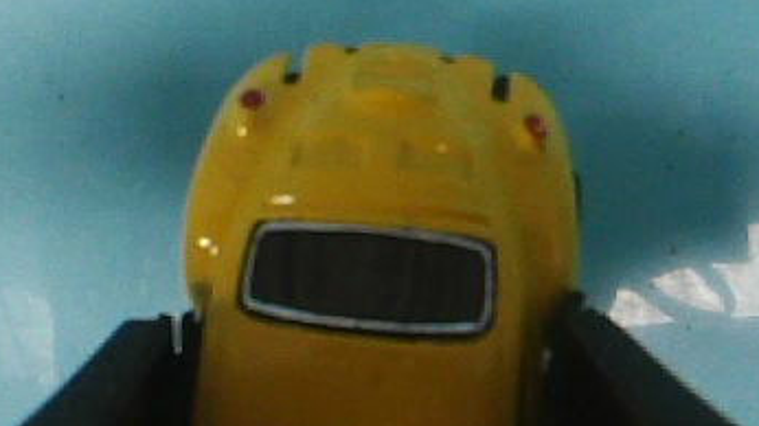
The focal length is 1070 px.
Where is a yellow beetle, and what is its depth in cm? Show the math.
Pixel: (384, 200)
Edge pixels: (200, 376), (538, 390)
Size in pixels = √((538 − 200)² + (390 − 376)²) = 338 px
True size ≈ 3.7 cm
Distance = focal length × true size ÷ size in pixels = 1070 × 3.7 ÷ 338 = 11.7 cm
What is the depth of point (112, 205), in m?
0.186
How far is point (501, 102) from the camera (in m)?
0.129
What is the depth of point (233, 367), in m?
0.110
